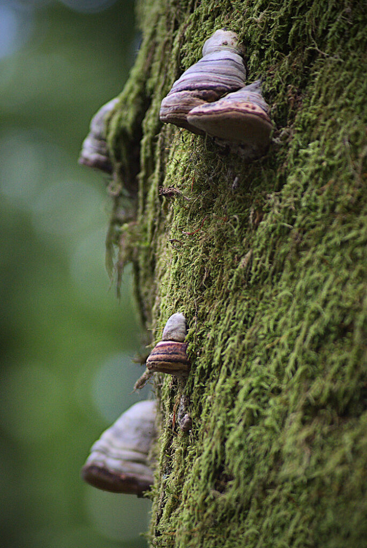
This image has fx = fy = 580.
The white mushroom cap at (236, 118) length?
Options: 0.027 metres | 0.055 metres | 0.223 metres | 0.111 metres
0.111 metres
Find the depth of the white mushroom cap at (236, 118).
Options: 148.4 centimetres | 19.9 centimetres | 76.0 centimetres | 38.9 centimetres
76.0 centimetres
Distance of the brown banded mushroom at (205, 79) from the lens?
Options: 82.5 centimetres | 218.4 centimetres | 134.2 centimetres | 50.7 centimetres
82.5 centimetres
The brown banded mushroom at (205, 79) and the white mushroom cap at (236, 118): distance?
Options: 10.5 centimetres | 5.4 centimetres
10.5 centimetres
